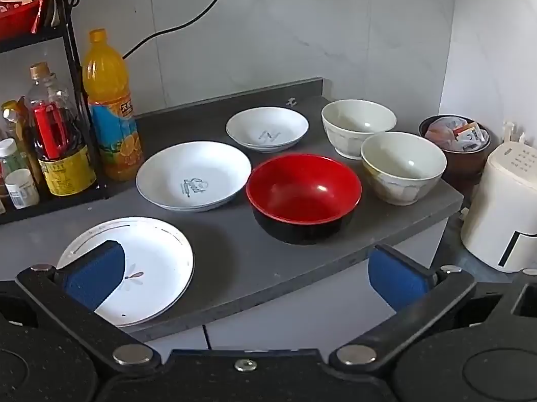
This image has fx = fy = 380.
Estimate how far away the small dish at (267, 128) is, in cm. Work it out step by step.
Actual span ≈ 18.0 cm
Opposite edges: (225, 129), (308, 129)
Apparent span = 308 - 225 = 83 px
Distance = focal length × actual span / apparent span = 380 × 18.0 / 83 = 82.4 cm
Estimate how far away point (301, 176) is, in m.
0.626
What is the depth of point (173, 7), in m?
0.773
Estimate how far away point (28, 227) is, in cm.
61.1
